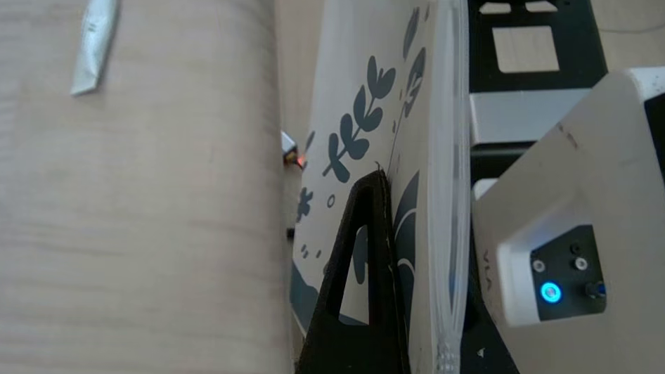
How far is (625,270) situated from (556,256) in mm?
233

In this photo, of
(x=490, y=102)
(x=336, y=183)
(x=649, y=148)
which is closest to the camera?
(x=336, y=183)

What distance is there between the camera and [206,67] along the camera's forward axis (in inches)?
10.09

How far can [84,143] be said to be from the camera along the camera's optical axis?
0.238 meters

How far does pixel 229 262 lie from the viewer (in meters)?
0.224

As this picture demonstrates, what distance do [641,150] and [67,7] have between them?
0.974ft

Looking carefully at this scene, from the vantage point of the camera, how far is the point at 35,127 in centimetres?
24.0

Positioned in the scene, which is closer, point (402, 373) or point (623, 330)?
point (402, 373)

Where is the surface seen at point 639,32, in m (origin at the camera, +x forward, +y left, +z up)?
(1.284, -0.879, 0.442)

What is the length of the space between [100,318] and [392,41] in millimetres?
179

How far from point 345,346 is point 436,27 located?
60 mm

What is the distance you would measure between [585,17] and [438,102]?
0.482 meters

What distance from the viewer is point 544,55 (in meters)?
0.453

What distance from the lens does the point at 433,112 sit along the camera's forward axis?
0.080 meters

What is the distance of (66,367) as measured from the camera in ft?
0.665

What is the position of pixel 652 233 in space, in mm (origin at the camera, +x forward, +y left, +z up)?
(165, -120, -17)

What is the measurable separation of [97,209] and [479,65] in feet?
1.179

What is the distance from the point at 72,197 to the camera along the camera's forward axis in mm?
229

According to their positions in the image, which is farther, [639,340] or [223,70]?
[223,70]

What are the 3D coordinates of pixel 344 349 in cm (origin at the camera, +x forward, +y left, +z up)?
(7.7, -0.2, -2.8)

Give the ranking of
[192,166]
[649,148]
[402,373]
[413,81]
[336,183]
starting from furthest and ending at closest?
[192,166]
[649,148]
[336,183]
[413,81]
[402,373]

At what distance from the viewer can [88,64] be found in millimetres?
249

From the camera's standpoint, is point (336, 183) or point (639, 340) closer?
point (336, 183)
